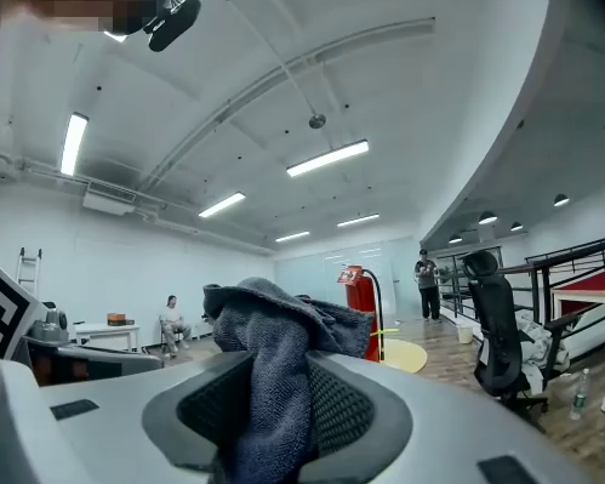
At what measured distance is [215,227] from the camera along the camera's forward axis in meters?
4.87

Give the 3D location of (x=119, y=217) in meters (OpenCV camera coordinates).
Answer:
(-3.895, -0.641, 2.829)

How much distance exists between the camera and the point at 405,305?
5.25 m

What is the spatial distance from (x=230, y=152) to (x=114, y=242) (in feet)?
9.99

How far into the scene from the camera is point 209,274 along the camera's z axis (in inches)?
186.79

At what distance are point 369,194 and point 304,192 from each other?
208.5 centimetres

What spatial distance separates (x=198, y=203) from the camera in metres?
4.56

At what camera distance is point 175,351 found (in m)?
2.77

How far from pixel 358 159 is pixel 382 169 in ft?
2.80

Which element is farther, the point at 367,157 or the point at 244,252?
the point at 244,252

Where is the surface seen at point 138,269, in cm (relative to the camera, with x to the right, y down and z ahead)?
(-350.0, 53.1, 300.1)

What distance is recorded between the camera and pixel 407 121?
293.7cm

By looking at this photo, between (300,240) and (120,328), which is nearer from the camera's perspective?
(120,328)

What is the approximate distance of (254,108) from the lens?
7.983ft

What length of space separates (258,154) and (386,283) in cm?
516.8

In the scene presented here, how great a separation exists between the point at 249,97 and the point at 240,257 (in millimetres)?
5047

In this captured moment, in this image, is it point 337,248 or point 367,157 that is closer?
point 367,157

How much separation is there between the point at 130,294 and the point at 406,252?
7508 mm

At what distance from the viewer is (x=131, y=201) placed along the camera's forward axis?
2606mm

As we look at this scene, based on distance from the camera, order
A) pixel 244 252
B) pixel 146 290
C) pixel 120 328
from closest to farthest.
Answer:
pixel 120 328, pixel 146 290, pixel 244 252

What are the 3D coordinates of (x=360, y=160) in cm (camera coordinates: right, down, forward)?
(135.2, -186.7, 406.5)

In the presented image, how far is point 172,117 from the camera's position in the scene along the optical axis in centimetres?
195.7

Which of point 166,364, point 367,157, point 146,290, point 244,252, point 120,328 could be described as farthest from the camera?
point 244,252
